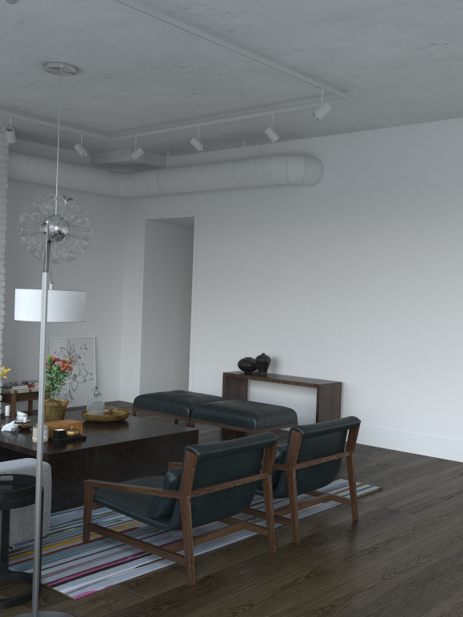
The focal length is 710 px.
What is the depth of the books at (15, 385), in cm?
806.6
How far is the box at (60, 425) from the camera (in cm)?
521.2
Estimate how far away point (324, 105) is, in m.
5.631
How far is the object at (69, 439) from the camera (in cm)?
507.7
